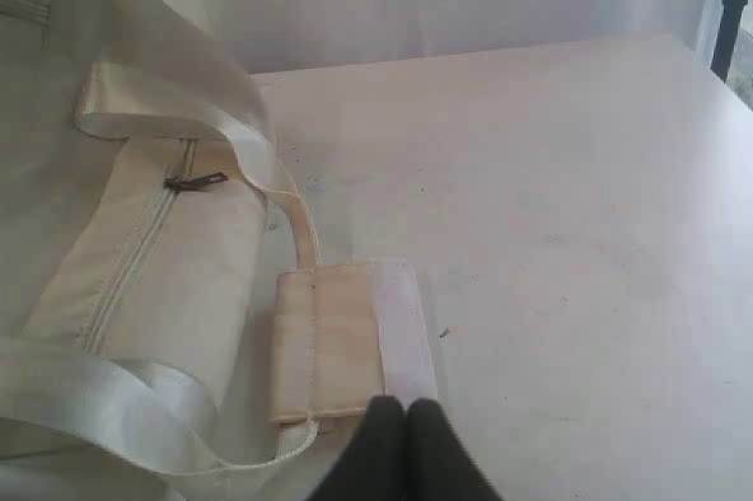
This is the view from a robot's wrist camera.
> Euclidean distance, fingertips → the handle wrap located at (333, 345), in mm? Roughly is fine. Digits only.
206
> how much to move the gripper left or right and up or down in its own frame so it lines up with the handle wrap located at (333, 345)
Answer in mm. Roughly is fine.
left: 34, down: 74
